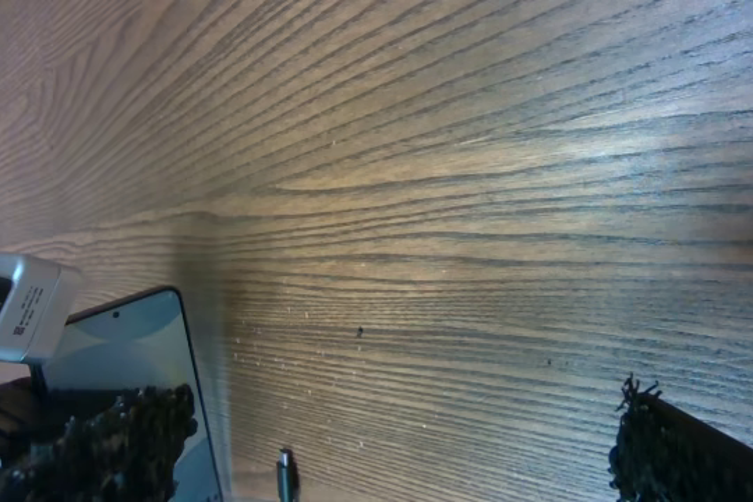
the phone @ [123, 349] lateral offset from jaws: 14.2 cm left
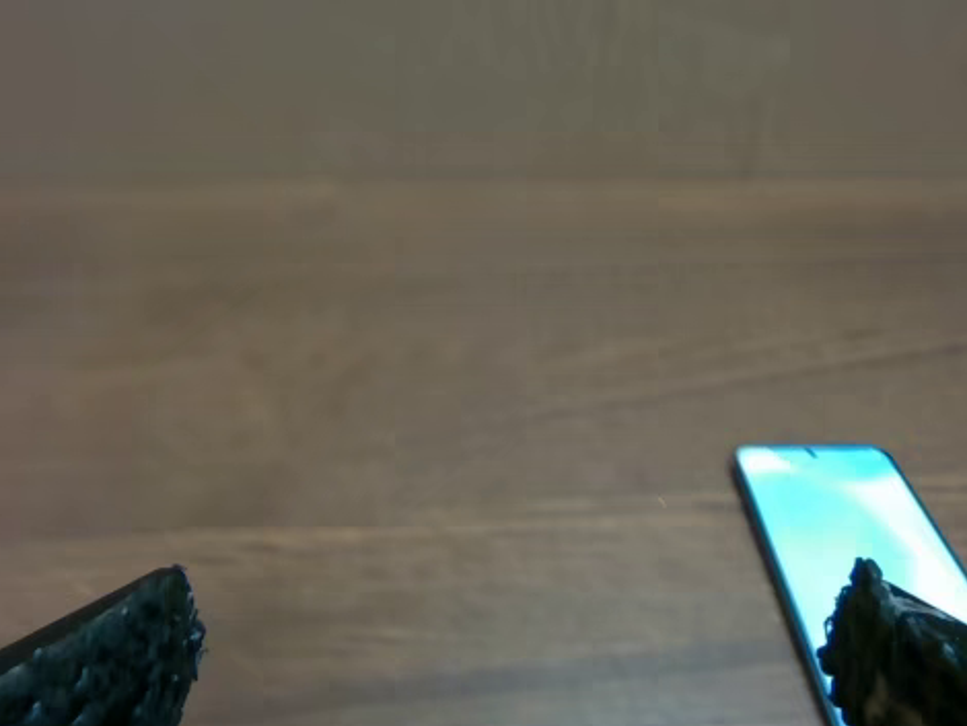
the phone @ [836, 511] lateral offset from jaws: 13.2 cm right
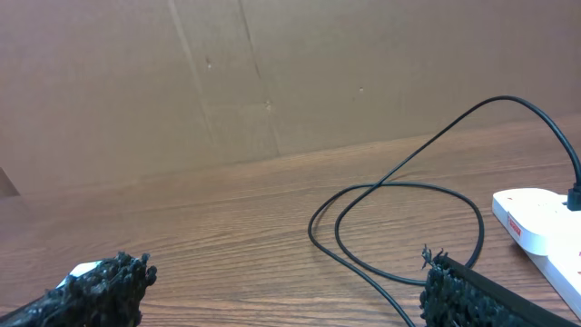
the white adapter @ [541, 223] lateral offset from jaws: 22.8 cm right
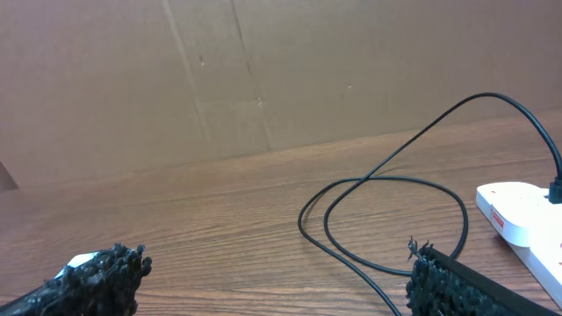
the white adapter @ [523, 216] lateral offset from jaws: 22.9 cm right
